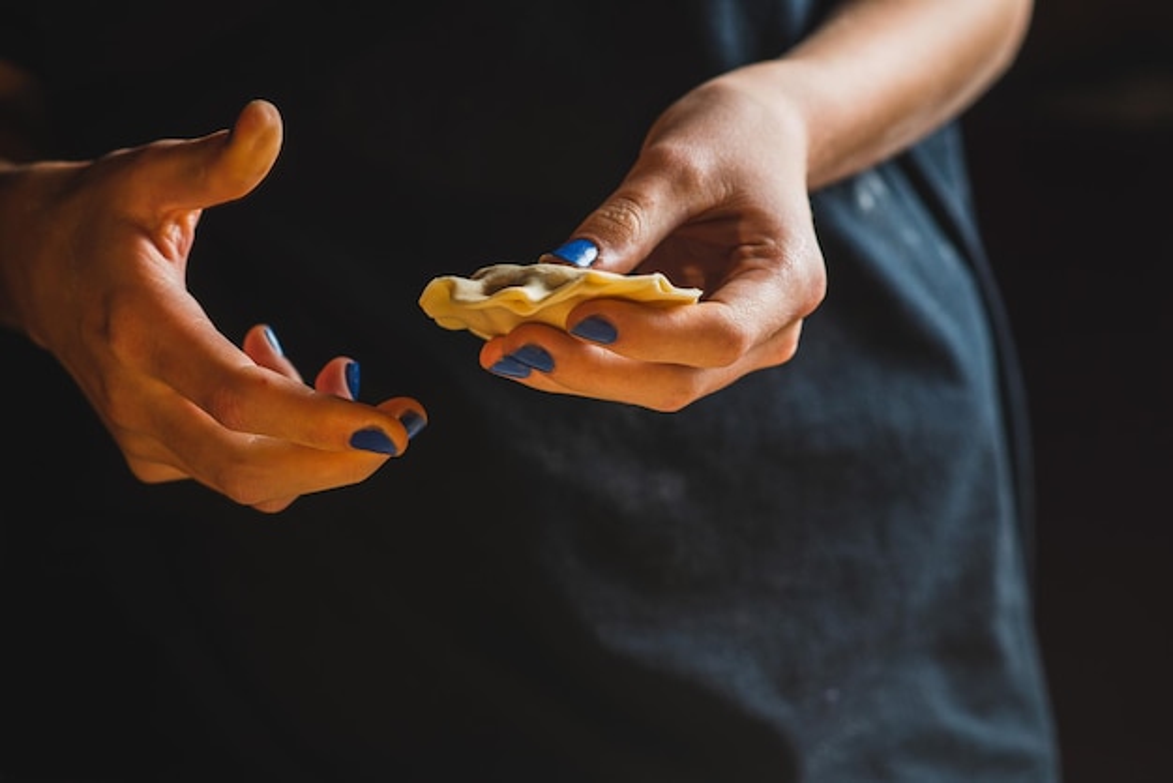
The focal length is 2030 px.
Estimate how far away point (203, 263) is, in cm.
76.3
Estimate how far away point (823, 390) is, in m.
0.790
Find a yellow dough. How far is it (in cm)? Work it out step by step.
Location: (536, 295)
Endpoints: (420, 302), (697, 291)
Size in the image = √((697 - 420)² + (302 - 291)²) = 277 px
Physical size ≈ 8.0 cm
Depth = focal length · physical size / size in the image = 2030 · 8.0 / 277 = 58.6 cm
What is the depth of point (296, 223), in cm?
75.0
